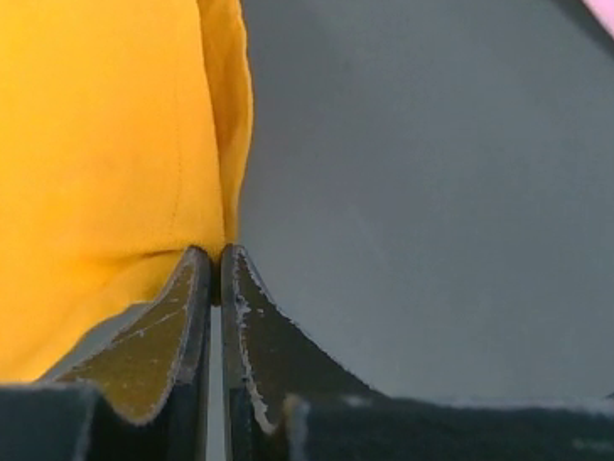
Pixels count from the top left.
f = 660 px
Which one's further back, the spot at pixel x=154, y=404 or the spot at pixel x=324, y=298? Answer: The spot at pixel x=324, y=298.
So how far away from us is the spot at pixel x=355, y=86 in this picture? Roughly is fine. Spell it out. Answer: Thirty-two centimetres.
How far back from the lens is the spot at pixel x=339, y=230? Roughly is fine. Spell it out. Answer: Thirty-two centimetres.
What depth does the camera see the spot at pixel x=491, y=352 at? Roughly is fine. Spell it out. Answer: Thirty-one centimetres.
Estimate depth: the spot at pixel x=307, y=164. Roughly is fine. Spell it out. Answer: Thirty-two centimetres.
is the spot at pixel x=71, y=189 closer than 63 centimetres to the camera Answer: Yes.
